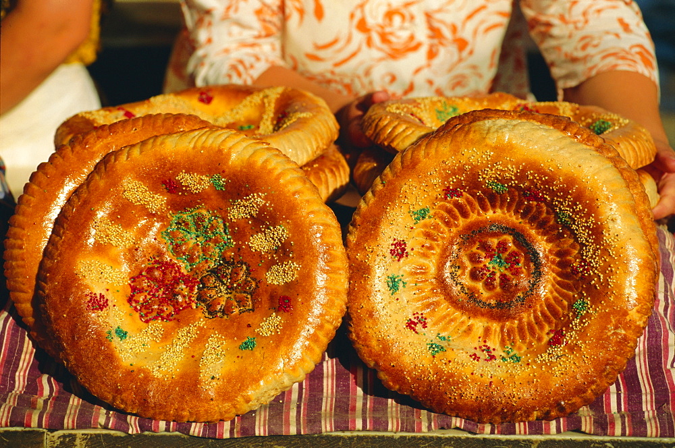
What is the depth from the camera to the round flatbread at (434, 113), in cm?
119.1
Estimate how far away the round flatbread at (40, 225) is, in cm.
112.1
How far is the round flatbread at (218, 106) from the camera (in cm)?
125.2
